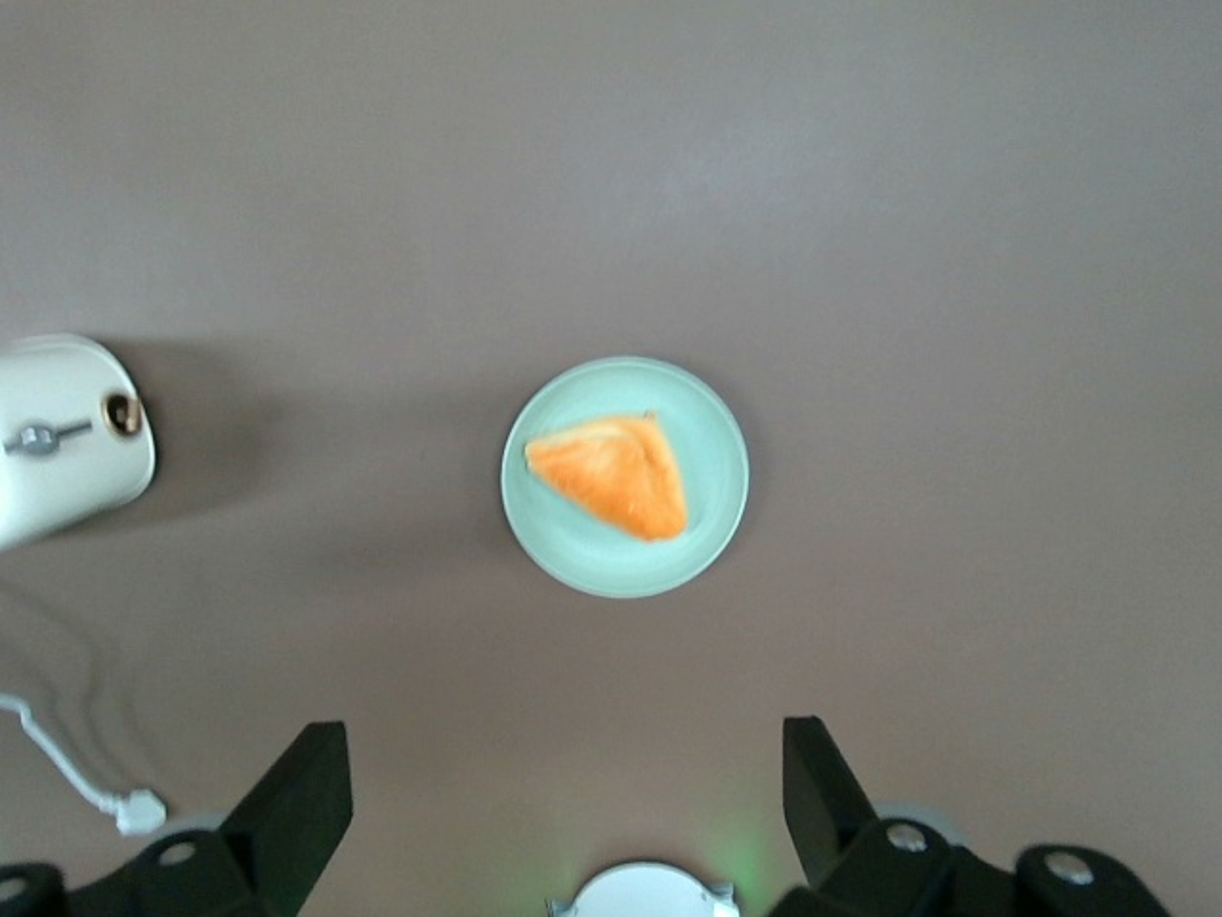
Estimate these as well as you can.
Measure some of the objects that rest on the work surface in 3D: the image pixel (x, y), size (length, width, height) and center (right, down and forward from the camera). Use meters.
1. light green plate: [577, 551]; [0.198, 0.196, 0.020]; [0.012, 0.018, 0.610] m

